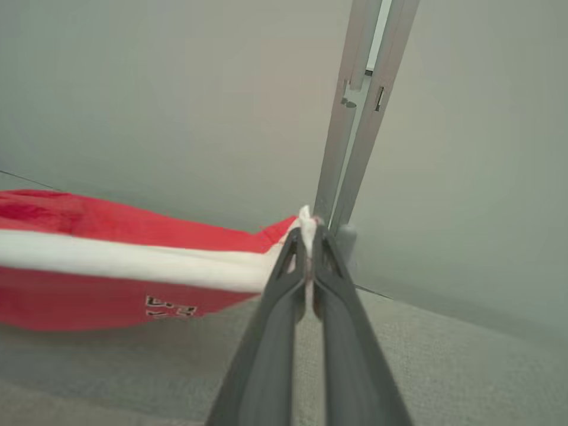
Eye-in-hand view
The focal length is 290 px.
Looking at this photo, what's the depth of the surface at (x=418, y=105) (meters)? ~0.404m.
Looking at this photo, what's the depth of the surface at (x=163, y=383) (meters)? ~0.217m.
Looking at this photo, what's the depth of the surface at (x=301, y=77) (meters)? ~0.436m.
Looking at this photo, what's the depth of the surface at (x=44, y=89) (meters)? ~0.618m.
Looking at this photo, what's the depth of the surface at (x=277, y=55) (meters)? ~0.427m.
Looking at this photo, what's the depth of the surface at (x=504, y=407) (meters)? ~0.230m.
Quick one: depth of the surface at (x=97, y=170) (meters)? ~0.715m.
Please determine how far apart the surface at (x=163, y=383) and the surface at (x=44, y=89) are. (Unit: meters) ~0.696m.
